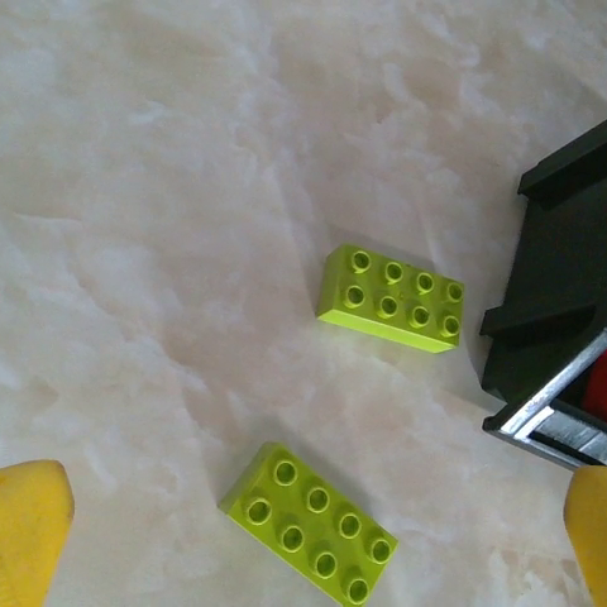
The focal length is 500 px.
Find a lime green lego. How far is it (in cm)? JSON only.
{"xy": [278, 500], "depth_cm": 18.2}
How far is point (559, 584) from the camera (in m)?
0.24
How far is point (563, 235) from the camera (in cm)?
23.6
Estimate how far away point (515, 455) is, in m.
0.24
